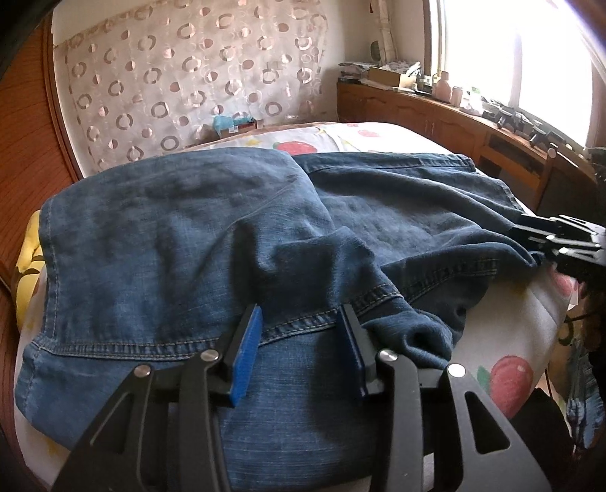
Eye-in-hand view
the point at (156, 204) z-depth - 16 cm
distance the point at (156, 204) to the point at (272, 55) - 201 cm
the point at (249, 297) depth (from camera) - 12 cm
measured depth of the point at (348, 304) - 11 cm
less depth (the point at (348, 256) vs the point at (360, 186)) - the point at (348, 256)
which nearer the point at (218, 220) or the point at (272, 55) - the point at (218, 220)
